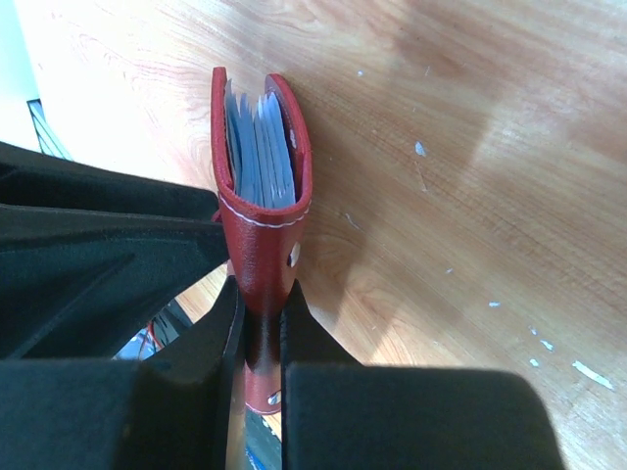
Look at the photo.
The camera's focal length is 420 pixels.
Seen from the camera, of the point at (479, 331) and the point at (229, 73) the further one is the point at (229, 73).
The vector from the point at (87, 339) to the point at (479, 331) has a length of 0.120 metres.
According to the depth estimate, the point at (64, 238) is 0.102 metres from the camera.
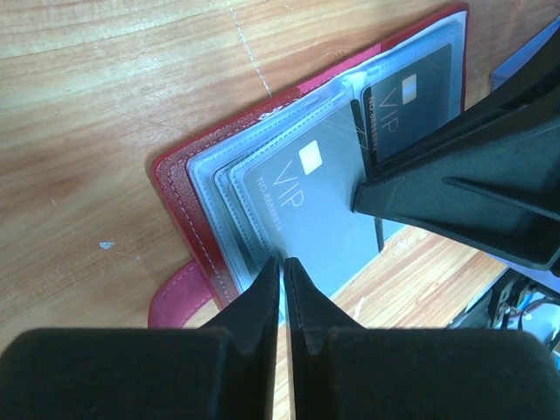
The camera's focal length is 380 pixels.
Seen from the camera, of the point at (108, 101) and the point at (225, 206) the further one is the point at (225, 206).
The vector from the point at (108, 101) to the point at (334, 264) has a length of 0.113 metres.
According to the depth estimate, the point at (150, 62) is 0.104 metres from the camera.
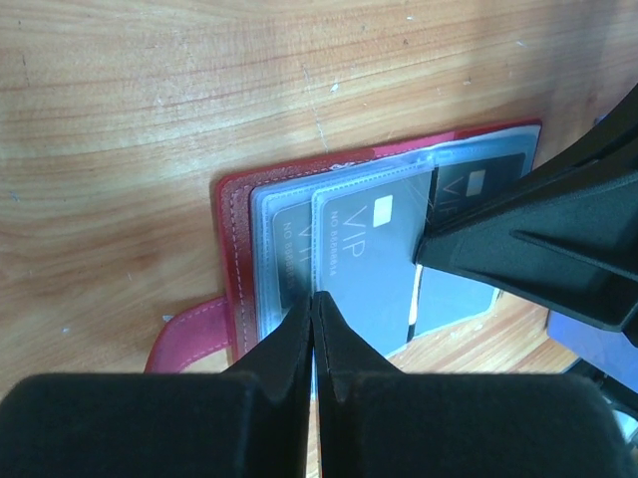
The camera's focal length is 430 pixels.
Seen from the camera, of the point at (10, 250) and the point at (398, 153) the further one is the point at (398, 153).
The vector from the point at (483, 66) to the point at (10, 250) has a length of 0.171 metres.
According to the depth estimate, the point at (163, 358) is 0.136 metres from the camera.
